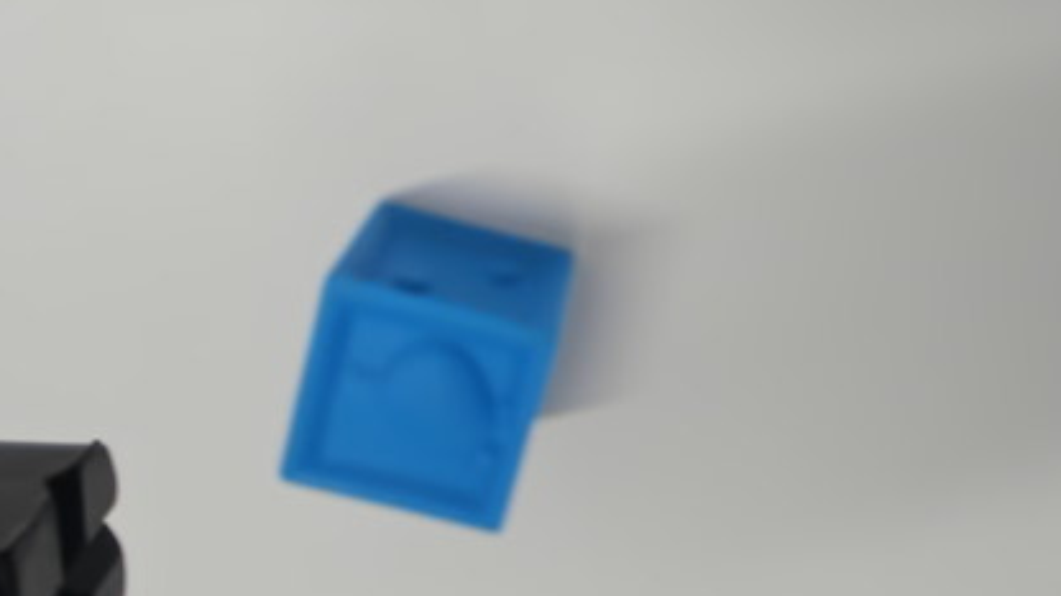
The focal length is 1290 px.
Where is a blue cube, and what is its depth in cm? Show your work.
Pixel: (438, 331)
Edge pixels: (395, 504), (464, 223)
Apparent size = √((464 - 395)² + (504 - 223)²) = 289 px
Actual size ≈ 7.2 cm
Depth = focal length × actual size / apparent size = 1290 × 7.2 / 289 = 32.1 cm
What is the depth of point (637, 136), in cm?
33.3
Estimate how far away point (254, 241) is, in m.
0.344
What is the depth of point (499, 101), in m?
0.331
